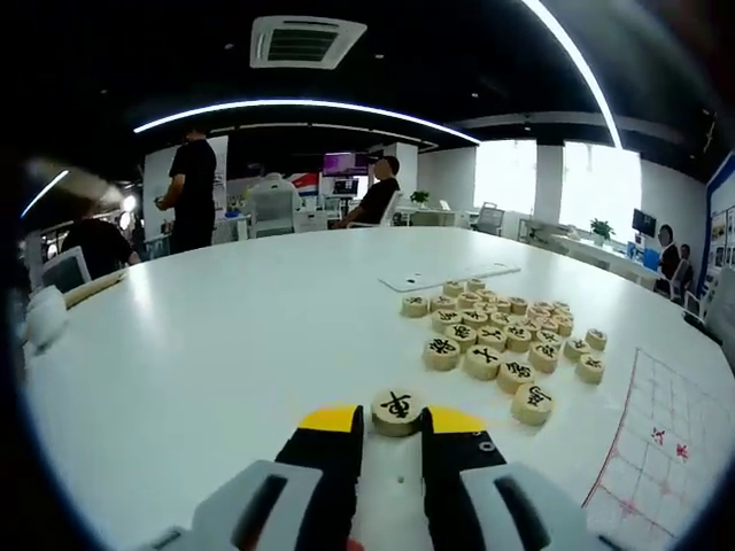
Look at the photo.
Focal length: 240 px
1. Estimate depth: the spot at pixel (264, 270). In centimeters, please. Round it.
37cm
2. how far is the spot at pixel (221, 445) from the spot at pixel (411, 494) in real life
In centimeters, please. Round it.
10cm
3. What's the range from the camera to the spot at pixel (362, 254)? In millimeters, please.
472mm
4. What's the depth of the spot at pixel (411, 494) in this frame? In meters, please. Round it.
0.08m
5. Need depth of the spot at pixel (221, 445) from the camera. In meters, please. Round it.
0.09m
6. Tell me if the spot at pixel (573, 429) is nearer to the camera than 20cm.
Yes
